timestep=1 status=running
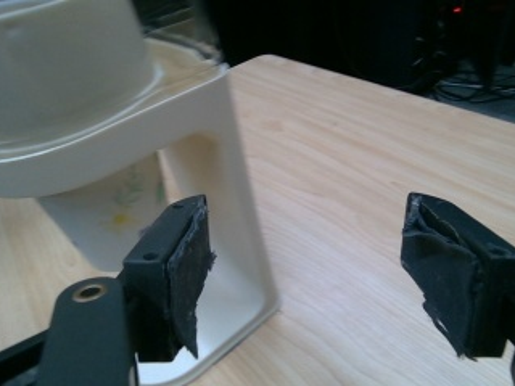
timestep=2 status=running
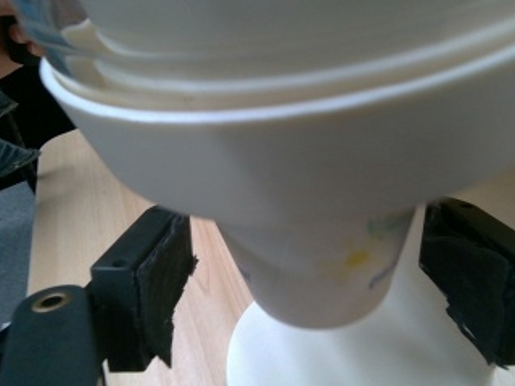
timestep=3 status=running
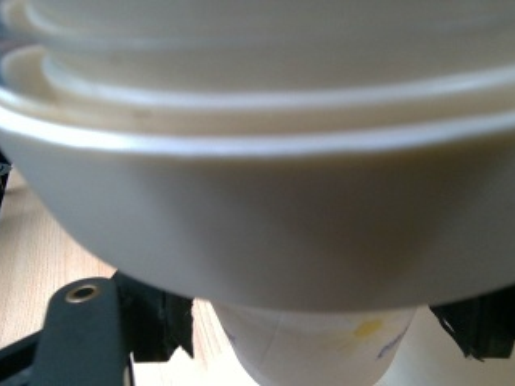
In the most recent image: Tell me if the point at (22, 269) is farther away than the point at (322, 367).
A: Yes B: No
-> A
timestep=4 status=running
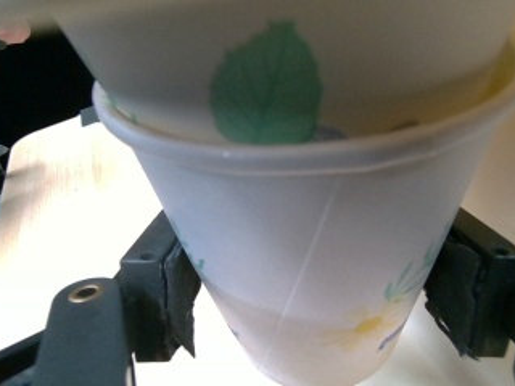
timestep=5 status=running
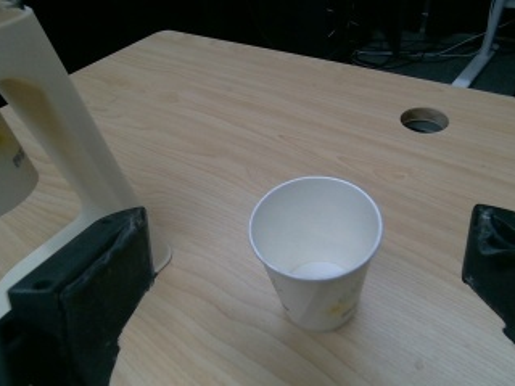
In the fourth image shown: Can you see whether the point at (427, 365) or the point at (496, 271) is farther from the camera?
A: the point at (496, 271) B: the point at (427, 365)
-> B
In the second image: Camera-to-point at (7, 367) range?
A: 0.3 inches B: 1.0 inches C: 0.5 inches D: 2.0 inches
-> D
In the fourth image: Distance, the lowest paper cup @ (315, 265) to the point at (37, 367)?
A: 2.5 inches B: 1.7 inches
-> B
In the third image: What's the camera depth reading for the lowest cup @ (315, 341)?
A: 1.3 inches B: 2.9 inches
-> B
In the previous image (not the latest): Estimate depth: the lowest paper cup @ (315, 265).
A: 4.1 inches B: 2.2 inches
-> B
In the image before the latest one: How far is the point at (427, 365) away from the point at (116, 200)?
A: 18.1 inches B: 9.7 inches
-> B
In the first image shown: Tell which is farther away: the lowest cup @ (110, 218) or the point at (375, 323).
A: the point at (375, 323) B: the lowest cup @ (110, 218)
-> A
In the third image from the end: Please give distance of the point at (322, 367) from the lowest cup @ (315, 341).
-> 0.5 inches
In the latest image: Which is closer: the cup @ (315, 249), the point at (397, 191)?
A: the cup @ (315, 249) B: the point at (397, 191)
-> A
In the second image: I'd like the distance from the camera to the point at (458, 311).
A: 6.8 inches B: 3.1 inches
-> B
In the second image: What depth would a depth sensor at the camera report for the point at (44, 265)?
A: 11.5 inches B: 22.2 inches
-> A
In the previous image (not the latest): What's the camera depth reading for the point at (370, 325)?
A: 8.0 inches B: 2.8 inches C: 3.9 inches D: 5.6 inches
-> B
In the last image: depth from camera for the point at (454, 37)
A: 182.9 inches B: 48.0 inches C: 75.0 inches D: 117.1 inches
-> C
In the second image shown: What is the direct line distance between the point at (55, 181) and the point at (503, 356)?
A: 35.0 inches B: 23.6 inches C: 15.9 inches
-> C
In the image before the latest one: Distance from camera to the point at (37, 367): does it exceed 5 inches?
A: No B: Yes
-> A
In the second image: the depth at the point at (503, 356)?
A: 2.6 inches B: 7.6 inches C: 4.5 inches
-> A
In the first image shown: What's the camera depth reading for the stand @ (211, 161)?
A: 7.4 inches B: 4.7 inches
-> A
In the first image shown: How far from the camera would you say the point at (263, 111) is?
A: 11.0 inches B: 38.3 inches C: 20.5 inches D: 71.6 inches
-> C
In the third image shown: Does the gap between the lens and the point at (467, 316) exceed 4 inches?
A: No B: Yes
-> A
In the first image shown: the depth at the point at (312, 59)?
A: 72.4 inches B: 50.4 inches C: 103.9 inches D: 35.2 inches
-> A
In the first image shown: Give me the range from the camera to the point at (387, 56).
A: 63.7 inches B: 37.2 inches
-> A
